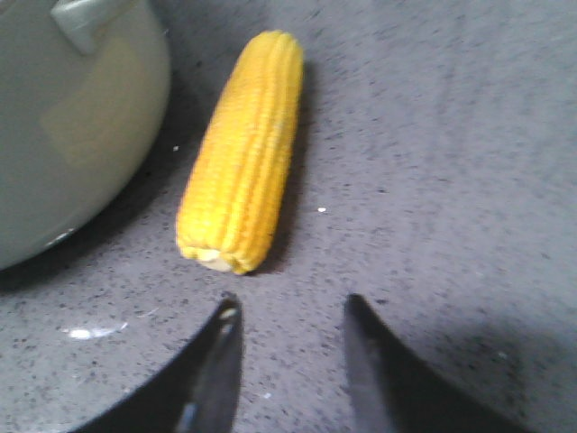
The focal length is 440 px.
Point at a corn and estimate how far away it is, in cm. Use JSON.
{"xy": [227, 216], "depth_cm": 21.4}
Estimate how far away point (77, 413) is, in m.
0.223
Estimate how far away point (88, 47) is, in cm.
19.8
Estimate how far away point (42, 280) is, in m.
0.259
